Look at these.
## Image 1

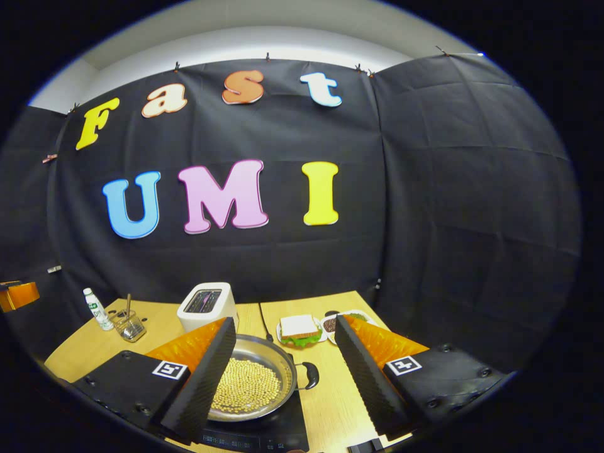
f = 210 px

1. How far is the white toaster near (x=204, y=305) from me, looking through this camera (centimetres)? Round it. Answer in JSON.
{"result_cm": 49}
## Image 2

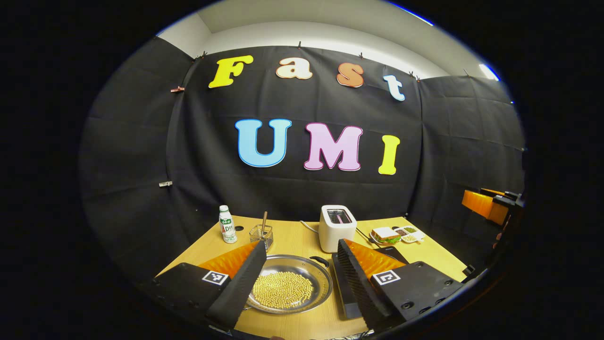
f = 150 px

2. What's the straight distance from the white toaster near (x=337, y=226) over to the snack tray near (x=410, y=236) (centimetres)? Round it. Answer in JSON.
{"result_cm": 42}
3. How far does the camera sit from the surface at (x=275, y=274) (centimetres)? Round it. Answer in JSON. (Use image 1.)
{"result_cm": 94}
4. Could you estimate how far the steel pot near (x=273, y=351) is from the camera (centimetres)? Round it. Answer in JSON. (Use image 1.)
{"result_cm": 36}
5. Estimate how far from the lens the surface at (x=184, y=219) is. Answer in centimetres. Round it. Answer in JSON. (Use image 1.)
{"result_cm": 81}
